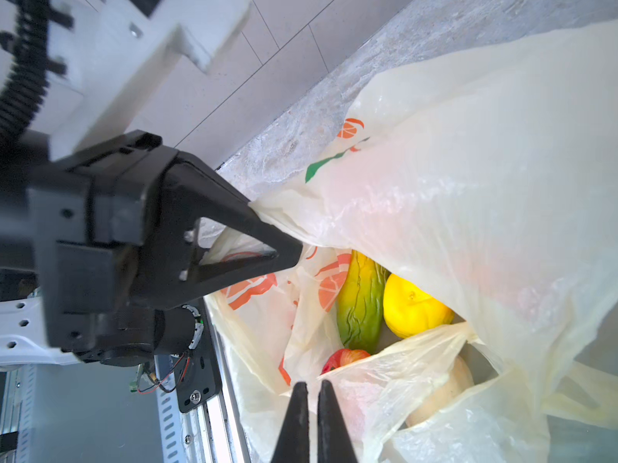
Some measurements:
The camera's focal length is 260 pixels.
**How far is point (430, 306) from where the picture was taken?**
Roughly 224 millimetres.

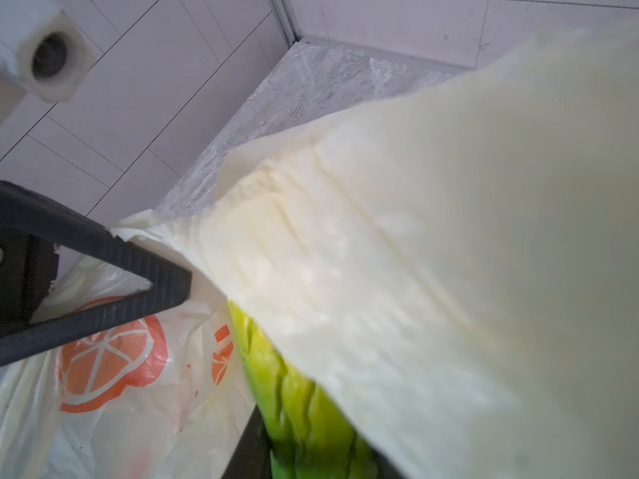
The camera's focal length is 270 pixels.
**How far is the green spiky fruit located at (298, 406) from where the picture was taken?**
Roughly 72 millimetres.

